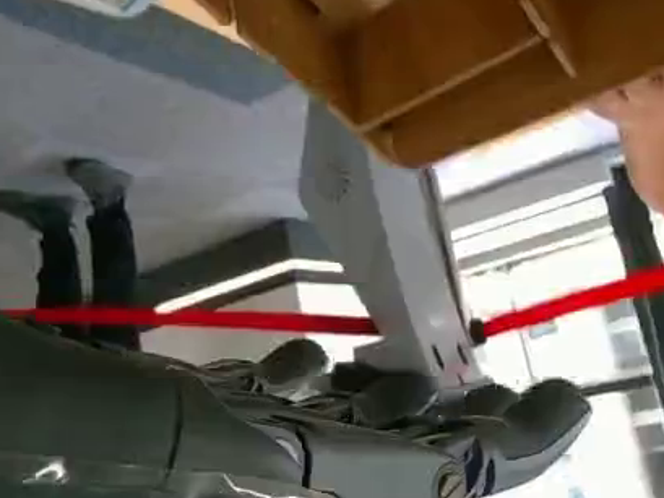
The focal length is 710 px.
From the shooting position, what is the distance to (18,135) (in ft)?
7.252

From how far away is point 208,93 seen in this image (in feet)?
7.099

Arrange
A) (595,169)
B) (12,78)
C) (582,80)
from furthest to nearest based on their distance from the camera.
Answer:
(595,169)
(12,78)
(582,80)

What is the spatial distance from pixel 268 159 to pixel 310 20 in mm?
2494

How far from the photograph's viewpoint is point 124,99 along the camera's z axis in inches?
83.14

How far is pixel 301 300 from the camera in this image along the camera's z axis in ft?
11.438

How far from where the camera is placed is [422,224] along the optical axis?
157.0 centimetres

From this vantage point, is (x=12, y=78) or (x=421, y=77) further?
(x=12, y=78)

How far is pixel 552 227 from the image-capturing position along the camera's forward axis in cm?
385.0

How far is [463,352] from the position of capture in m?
1.498

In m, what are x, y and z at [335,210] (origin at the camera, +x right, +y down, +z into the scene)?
(0.011, -0.083, 1.499)

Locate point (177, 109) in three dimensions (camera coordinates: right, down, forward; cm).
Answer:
(-47.5, -43.8, 223.8)

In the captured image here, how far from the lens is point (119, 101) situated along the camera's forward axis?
82.94 inches

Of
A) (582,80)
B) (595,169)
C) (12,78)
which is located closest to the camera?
(582,80)

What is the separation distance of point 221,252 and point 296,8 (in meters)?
3.544

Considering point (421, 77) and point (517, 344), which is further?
point (517, 344)

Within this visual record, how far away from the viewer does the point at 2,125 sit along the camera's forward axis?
6.997ft

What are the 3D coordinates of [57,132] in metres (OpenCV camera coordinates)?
(-0.837, -0.362, 2.237)

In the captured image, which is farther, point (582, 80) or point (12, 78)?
point (12, 78)

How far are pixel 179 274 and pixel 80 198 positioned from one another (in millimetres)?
1243

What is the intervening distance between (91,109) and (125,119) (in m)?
0.120

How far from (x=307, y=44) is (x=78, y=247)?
2732 mm

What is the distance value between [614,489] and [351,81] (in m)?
3.540
